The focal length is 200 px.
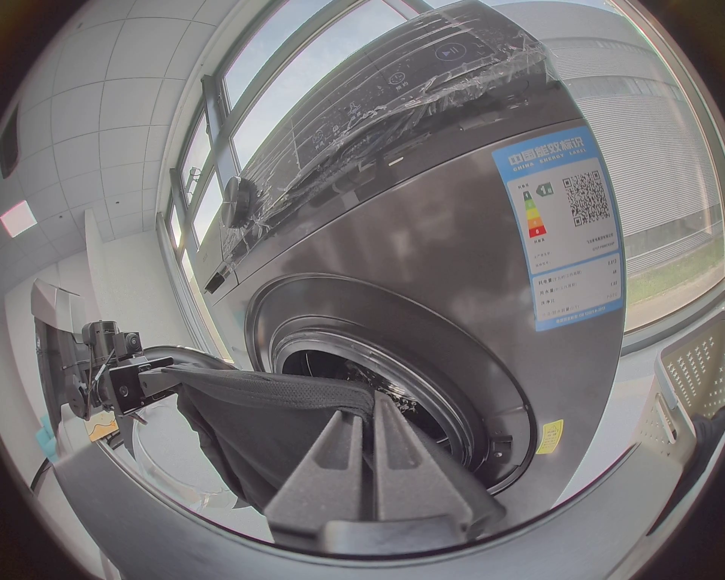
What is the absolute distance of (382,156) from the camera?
10.7 centimetres

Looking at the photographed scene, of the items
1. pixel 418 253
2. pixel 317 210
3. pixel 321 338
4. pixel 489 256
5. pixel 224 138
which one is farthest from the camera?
pixel 224 138

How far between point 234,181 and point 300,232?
0.114m

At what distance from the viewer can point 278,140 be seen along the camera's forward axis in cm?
14.7

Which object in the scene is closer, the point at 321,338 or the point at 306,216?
the point at 306,216

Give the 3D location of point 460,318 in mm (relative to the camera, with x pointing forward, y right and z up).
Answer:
(123, 65, -20)

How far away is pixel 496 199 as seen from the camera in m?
0.089

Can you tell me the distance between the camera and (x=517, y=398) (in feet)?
0.387

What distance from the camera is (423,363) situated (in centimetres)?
15.8

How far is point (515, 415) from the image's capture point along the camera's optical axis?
123 millimetres

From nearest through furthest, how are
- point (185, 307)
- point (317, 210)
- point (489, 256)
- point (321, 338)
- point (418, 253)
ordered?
point (489, 256), point (418, 253), point (317, 210), point (321, 338), point (185, 307)

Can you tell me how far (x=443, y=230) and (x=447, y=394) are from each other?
14.1cm

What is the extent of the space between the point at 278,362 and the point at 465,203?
12.29 inches

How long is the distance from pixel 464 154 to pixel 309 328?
21.3cm

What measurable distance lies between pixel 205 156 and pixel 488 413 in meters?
2.459

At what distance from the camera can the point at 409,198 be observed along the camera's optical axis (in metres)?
0.112

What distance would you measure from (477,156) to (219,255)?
0.322 m

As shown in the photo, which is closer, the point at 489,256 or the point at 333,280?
the point at 489,256

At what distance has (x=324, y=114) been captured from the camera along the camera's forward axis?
11.5 centimetres

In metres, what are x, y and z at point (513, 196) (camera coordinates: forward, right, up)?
(0.084, 0.082, 0.051)

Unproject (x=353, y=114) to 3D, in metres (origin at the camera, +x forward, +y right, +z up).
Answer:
(0.102, -0.007, 0.115)

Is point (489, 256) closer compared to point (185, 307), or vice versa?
point (489, 256)

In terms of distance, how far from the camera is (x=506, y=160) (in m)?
0.079
